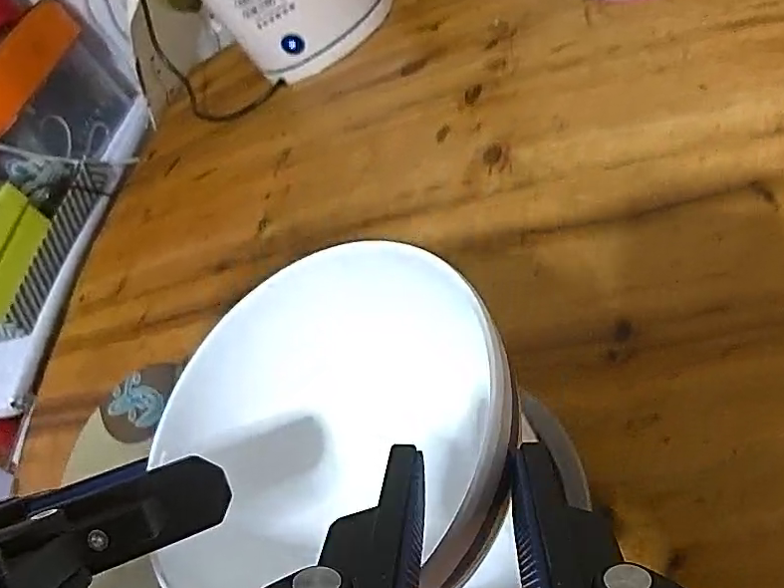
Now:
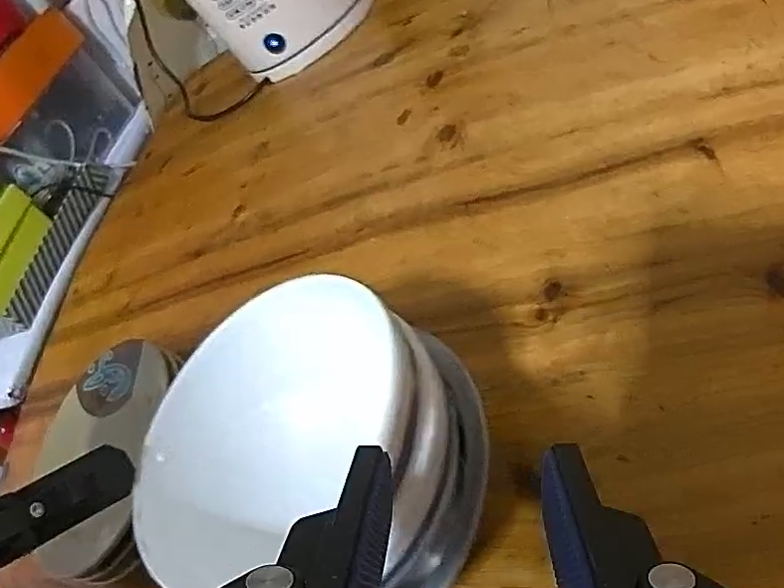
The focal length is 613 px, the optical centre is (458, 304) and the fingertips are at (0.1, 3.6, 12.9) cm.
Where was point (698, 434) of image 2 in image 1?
[769, 477]
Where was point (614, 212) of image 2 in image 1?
[676, 253]
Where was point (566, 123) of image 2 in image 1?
[619, 153]
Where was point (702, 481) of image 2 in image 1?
[772, 522]
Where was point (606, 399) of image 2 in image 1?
[680, 442]
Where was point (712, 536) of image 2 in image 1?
[777, 571]
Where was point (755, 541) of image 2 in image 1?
out of view
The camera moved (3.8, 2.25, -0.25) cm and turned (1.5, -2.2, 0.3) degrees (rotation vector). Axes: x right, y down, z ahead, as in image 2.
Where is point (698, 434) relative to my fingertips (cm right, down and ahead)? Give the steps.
In image 1: (769, 477)
Lens distortion: too large to triangulate
Depth ≈ 18.5 cm
Right of the camera ≈ 7.8 cm
Down from the camera ≈ 4.2 cm
From the fingertips = (right, down, depth) - fingertips = (7.8, 4.2, 18.5) - (0.1, 3.6, 12.9) = (7.7, 0.6, 5.6) cm
Between the fingers? no
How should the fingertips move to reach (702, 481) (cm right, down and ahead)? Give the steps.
In image 1: (772, 522)
Lens distortion: too large to triangulate
Depth ≈ 17.5 cm
Right of the camera ≈ 7.6 cm
Down from the camera ≈ 5.5 cm
From the fingertips = (right, down, depth) - fingertips = (7.6, 5.5, 17.5) - (0.1, 3.6, 12.9) = (7.5, 1.9, 4.6) cm
Between the fingers? no
